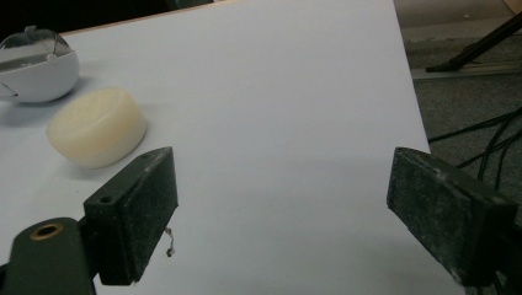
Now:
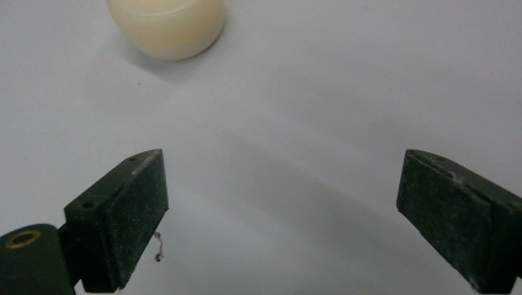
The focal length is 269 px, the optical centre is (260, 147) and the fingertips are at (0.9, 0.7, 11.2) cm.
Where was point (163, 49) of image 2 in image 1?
[95, 154]
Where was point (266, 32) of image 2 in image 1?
[180, 123]
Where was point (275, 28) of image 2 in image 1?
[187, 119]
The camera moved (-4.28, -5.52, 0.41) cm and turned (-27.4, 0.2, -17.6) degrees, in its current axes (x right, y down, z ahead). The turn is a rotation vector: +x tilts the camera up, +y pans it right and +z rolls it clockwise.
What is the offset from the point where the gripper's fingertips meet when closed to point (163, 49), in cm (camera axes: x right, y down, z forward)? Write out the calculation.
Same point in image 1: (95, 154)
Lens distortion: small
Corrected for the turn = (95, 154) rotated by (27.4, -0.2, 17.6) degrees = (95, -45)
Parallax in y = -45 - 49 = -94 px
Pixels from centre = -45 - 147 = -192 px
Depth = (focal length * move down - pixels from centre * move ahead) / parallax = (269 * (-5.52) - (-192) * 0.41) / (-94) = (-1484.88 - (-78.72)) / (-94) = -1406.16 / (-94) = 15.0 cm
Right of the camera = (x - centre x) * depth / focal length = (163 - 260) * 15.0 / 269 = -5.4 cm
Down from the camera = (y - centre y) * depth / focal length = (49 - 147) * 15.0 / 269 = -5.5 cm
Offset = (right, down, depth) - fingertips = (-5.4, -5.5, 15.0) - (0.9, 0.7, 11.2) = (-6.3, -6.2, 3.8) cm
Would closing now pinch that exact spot? no
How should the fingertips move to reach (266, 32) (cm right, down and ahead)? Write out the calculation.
Same point in image 1: (180, 123)
Lens distortion: small
Corrected for the turn = (180, 123) rotated by (27.4, -0.2, 17.6) degrees = (198, -53)
Parallax in y = -53 - 32 = -85 px
Pixels from centre = -53 - 147 = -200 px
Depth = (focal length * move down - pixels from centre * move ahead) / parallax = (269 * (-5.52) - (-200) * 0.41) / (-85) = (-1484.88 - (-82)) / (-85) = -1402.88 / (-85) = 16.5 cm
Right of the camera = (x - centre x) * depth / focal length = (266 - 260) * 16.5 / 269 = 0.4 cm
Down from the camera = (y - centre y) * depth / focal length = (32 - 147) * 16.5 / 269 = -7.1 cm
Offset = (right, down, depth) - fingertips = (0.4, -7.1, 16.5) - (0.9, 0.7, 11.2) = (-0.5, -7.8, 5.3) cm
Would closing now pinch that exact spot? no
